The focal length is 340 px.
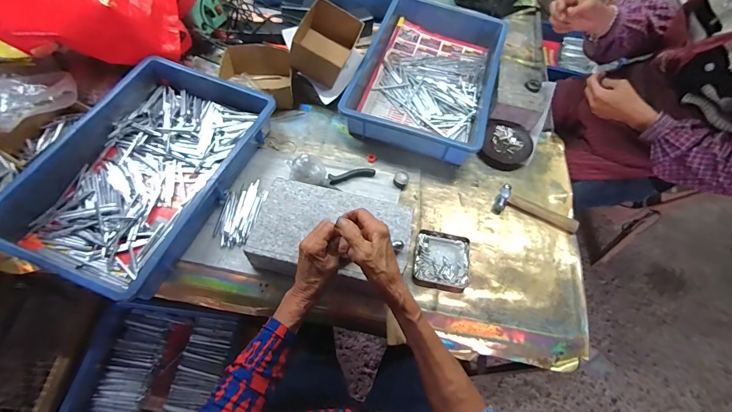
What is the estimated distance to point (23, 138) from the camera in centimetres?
66.1

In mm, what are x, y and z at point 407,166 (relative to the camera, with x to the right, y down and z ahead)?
(87, -81, 697)

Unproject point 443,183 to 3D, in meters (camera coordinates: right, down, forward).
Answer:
(0.157, -0.046, 0.683)

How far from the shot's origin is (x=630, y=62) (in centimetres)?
82.9

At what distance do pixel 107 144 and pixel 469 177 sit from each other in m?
0.727

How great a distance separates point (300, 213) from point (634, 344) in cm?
120.4

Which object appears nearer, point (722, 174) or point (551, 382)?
point (722, 174)

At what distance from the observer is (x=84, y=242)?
1.925 feet

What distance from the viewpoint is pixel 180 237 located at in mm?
546

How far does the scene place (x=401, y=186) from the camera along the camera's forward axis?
67.5 cm

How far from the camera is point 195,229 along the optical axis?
58.7cm

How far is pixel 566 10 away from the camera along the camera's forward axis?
0.655 m

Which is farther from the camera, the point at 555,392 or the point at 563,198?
the point at 555,392

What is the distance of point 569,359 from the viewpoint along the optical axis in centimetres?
54.3

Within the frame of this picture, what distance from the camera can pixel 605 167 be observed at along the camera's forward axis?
2.476ft

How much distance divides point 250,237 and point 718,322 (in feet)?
5.143

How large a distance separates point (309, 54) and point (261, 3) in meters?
0.367

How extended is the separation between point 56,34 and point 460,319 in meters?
0.884

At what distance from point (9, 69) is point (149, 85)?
9.28 inches

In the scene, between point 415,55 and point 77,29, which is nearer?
point 77,29

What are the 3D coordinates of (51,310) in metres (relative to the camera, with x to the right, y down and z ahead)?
(-0.999, 0.333, 1.067)

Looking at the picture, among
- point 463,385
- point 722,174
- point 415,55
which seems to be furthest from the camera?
point 415,55

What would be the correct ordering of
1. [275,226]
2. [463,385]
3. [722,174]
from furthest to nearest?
[722,174]
[275,226]
[463,385]
